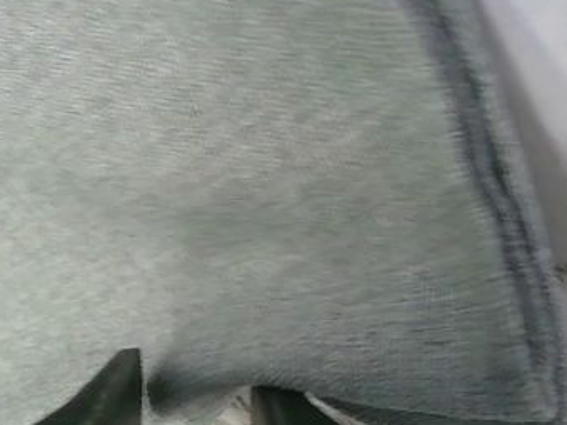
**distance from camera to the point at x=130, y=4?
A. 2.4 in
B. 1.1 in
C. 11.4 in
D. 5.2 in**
D

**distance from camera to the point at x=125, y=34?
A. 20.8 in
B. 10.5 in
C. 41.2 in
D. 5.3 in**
D

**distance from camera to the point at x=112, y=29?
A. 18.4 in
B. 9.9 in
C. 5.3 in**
C

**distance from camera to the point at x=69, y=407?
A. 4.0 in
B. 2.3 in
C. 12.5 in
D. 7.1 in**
A

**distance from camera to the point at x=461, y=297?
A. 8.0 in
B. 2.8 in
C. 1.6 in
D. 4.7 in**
D

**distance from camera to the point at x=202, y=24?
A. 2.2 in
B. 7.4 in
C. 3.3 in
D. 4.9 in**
D

